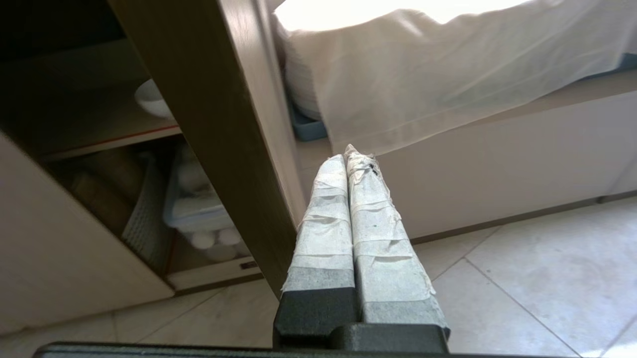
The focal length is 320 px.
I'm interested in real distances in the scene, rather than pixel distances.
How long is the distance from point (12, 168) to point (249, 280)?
0.612 meters

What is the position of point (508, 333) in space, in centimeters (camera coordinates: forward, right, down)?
(75.8, 44.7, 36.6)

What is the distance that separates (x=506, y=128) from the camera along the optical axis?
26.26 inches

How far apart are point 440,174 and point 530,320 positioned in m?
0.428

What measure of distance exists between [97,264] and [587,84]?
3.803 ft

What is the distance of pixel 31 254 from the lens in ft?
2.194

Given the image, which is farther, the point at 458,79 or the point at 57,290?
the point at 57,290

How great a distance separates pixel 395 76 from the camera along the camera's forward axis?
2.005 feet

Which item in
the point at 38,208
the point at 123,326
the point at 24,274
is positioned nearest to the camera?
the point at 38,208

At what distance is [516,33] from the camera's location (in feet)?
1.941

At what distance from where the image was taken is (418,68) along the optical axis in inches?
24.06

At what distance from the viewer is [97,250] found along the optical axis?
2.284ft

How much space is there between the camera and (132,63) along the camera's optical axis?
2.573 ft

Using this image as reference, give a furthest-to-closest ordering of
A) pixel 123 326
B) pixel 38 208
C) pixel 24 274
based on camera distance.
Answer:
pixel 123 326 > pixel 24 274 > pixel 38 208

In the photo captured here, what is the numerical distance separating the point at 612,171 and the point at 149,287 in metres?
1.288

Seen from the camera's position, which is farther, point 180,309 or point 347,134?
point 180,309

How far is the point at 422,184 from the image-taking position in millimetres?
748

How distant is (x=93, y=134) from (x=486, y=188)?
36.17 inches

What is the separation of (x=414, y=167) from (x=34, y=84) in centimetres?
94.2

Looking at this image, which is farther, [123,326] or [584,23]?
[123,326]

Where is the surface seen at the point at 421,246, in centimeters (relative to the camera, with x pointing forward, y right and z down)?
(94.3, 29.4, 19.4)

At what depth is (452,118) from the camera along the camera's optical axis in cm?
65.3

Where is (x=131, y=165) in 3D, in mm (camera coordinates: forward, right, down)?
(880, -529, -43)
